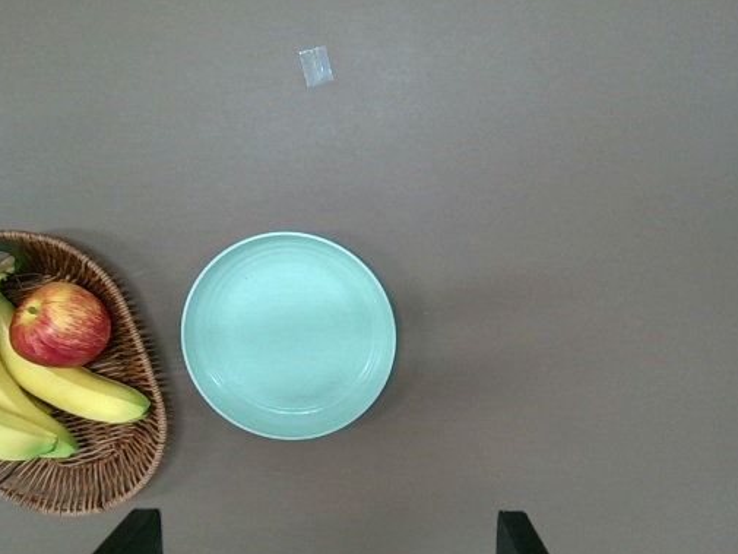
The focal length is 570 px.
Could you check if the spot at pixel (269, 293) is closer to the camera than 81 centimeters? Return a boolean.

True

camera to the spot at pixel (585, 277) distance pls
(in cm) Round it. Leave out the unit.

54

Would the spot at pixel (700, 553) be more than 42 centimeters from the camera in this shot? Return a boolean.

True

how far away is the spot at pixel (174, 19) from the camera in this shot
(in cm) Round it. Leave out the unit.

50

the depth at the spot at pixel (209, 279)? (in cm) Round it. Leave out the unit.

52

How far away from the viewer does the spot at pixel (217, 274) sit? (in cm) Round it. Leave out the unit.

52

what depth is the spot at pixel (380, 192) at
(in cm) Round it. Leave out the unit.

52

